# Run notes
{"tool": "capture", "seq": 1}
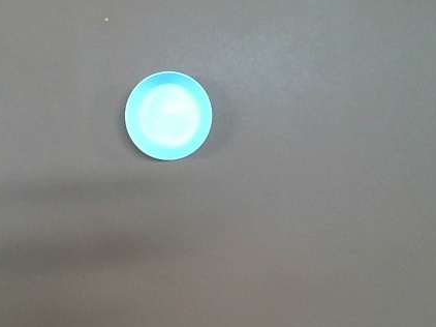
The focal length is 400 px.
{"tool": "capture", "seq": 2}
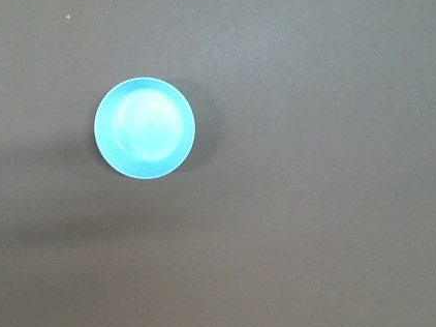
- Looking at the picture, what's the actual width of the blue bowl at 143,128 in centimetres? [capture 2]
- ~12.4 cm
